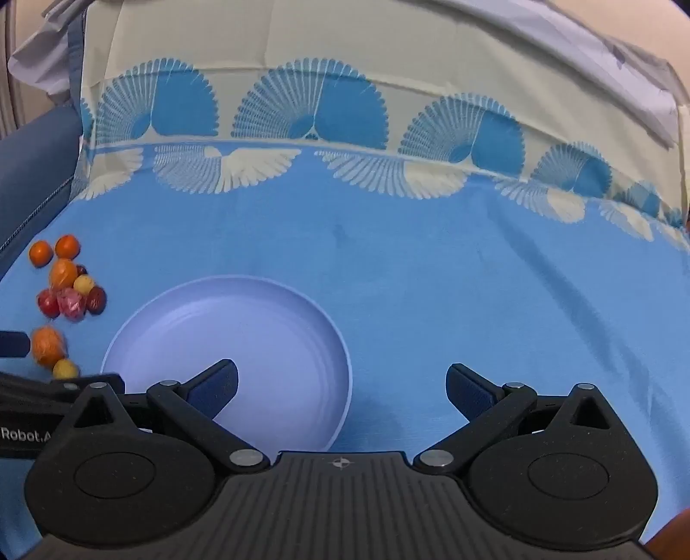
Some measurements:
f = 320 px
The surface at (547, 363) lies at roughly 26.9 centimeters from the camera.
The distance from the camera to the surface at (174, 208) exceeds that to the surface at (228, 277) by 12.2 centimeters.
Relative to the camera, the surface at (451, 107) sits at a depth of 50.8 centimeters.
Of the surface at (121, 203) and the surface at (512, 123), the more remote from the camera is the surface at (512, 123).
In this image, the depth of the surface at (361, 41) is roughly 43.5 centimeters.
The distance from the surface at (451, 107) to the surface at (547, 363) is 47.6 centimeters.
